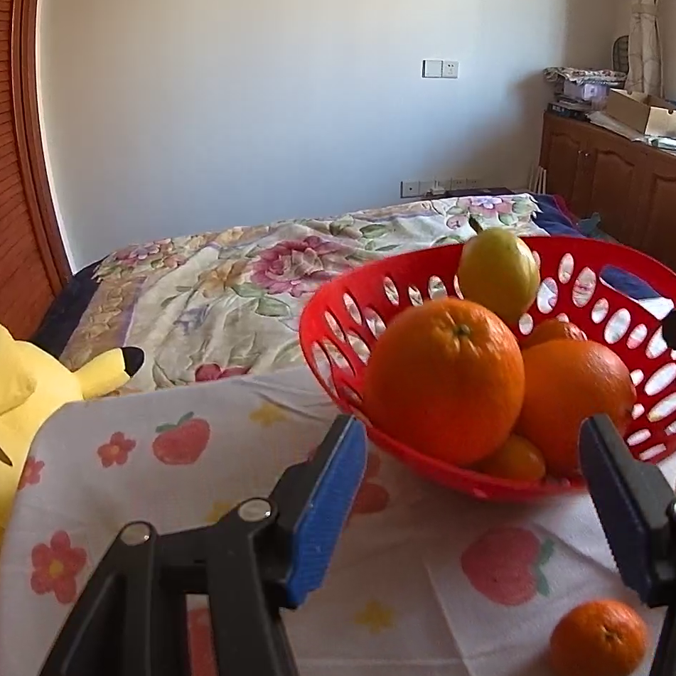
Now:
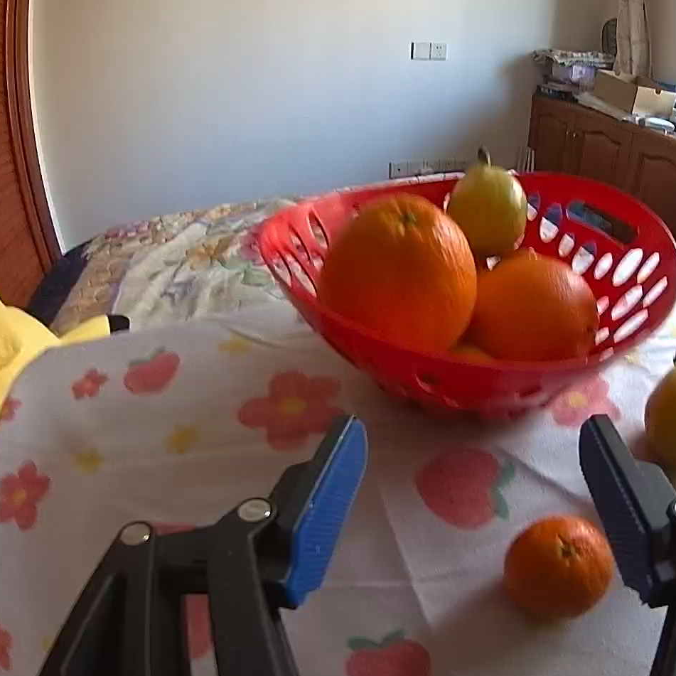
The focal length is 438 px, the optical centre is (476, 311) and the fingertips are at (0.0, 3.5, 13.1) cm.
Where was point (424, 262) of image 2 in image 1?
[480, 377]
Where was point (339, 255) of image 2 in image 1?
[389, 367]
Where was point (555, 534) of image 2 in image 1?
[599, 621]
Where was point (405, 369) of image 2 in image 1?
[459, 482]
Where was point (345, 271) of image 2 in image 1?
[397, 386]
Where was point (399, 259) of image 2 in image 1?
[455, 375]
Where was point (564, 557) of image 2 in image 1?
[607, 641]
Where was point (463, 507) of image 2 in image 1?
[506, 585]
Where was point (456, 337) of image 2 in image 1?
[504, 439]
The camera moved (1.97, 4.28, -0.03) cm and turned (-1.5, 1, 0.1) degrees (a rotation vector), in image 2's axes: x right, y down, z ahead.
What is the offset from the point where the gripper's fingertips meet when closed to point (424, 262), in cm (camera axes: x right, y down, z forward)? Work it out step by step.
Match in image 1: (480, 377)
Lens distortion: small
With the camera's turn undone = (480, 377) rotated by (1.5, -1, -0.1) degrees = (472, 365)
Shift in y = 365 - 262 = 103 px
Pixels from centre = 365 - 311 = 54 px
Depth = (focal length · move down - pixels from centre · move ahead) / shift = (438 · 4.28 - 54 · (-0.03)) / 103 = (1874.64 - (-1.62)) / 103 = 1876.26 / 103 = 18.2 cm
Right of the camera = (x - centre x) · depth / focal length = (424 - 476) · 18.2 / 438 = -2.2 cm
Down from the camera = (y - centre y) · depth / focal length = (262 - 311) · 18.2 / 438 = -2.0 cm
From the fingertips = (right, down, depth) - fingertips = (-2.2, -2.0, 18.2) - (0.0, 3.5, 13.1) = (-2.2, -5.5, 5.1) cm
If I closed now, would that point be between the fingertips? no
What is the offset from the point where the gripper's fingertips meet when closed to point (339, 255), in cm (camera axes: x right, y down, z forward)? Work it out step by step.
Match in image 1: (389, 367)
Lens distortion: small
With the camera's turn undone = (389, 367) rotated by (1.5, -1, -0.1) degrees = (381, 356)
Shift in y = 356 - 255 = 101 px
Pixels from centre = 356 - 311 = 45 px
Depth = (focal length · move down - pixels from centre · move ahead) / shift = (438 · 4.28 - 45 · (-0.03)) / 101 = (1874.64 - (-1.35)) / 101 = 1875.99 / 101 = 18.6 cm
Right of the camera ≈ -6.0 cm
Down from the camera ≈ -2.5 cm
From the fingertips = (right, down, depth) - fingertips = (-6.0, -2.5, 18.6) - (0.0, 3.5, 13.1) = (-6.0, -6.0, 5.5) cm
If I closed now, would that point be between the fingertips? no
